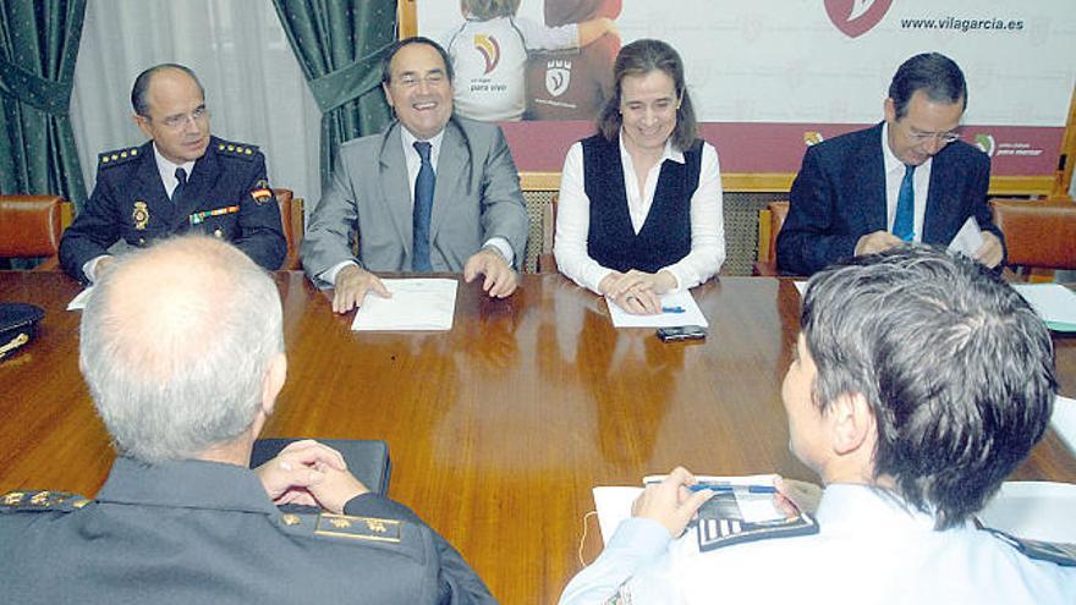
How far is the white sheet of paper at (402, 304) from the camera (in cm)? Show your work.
Endpoints: (357, 308), (455, 308)
Physical span ≈ 24.2 cm
Apparent span = 455 - 357 = 98 px
Focal length ≈ 870 px
Depth = focal length · physical span / apparent span = 870 · 24.2 / 98 = 214.8 cm
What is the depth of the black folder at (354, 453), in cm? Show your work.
Endpoints: (255, 443), (391, 471)
Physical span ≈ 22.9 cm
Apparent span = √((391 - 255)² + (471 - 443)²) = 139 px
Depth = focal length · physical span / apparent span = 870 · 22.9 / 139 = 143.3 cm
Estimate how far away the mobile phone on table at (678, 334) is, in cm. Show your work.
Endpoints: (656, 335), (707, 332)
Physical span ≈ 11.6 cm
Apparent span = √((707 - 656)² + (335 - 332)²) = 51 px
Depth = focal length · physical span / apparent span = 870 · 11.6 / 51 = 197.9 cm
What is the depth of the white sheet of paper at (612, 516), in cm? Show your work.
Endpoints: (607, 486), (607, 543)
Physical span ≈ 9.0 cm
Apparent span = 543 - 486 = 57 px
Depth = focal length · physical span / apparent span = 870 · 9.0 / 57 = 137.4 cm
